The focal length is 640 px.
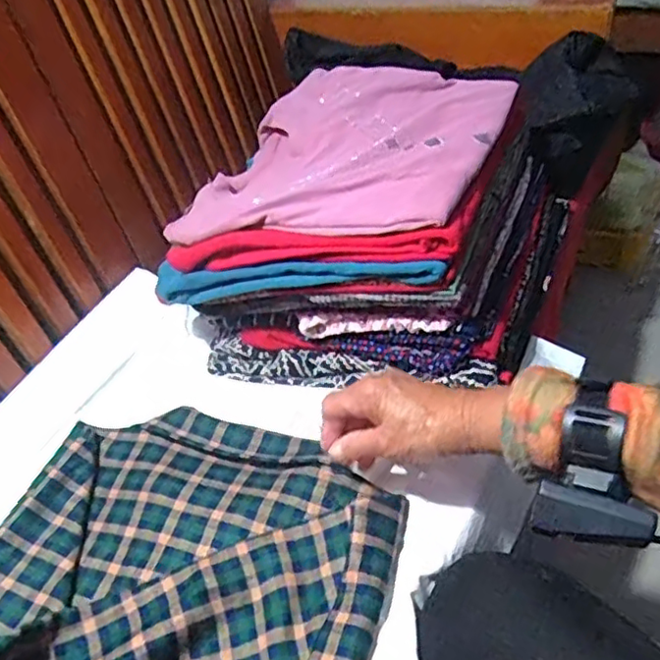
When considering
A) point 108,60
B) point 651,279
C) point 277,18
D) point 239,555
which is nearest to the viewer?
point 239,555

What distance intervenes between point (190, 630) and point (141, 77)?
0.658 metres

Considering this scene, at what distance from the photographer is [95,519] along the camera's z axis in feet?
1.785

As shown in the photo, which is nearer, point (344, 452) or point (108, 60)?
point (344, 452)

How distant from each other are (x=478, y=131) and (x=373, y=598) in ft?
1.384

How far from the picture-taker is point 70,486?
1.806 ft

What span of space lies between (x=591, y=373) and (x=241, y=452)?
82.8 centimetres

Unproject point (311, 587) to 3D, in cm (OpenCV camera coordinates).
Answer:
(-1.3, 18.8, 46.4)

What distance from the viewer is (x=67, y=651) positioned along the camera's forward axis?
43.8 centimetres

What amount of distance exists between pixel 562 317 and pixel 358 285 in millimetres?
681

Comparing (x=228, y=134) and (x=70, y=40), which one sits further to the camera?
(x=228, y=134)

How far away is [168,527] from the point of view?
51.3cm

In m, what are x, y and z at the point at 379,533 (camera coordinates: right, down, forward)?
(0.037, 0.154, 0.480)

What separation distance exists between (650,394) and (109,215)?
0.621m

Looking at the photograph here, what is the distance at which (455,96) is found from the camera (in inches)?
25.71

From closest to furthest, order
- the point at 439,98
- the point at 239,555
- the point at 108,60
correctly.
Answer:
the point at 239,555 → the point at 439,98 → the point at 108,60

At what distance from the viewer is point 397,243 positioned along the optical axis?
1.682 ft

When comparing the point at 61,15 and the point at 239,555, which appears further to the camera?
the point at 61,15

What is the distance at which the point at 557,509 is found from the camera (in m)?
0.396

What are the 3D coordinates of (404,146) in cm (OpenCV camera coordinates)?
(7.3, -18.0, 62.4)

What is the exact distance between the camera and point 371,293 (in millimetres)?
548

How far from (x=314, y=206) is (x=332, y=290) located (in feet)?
0.243

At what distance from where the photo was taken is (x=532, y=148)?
730mm
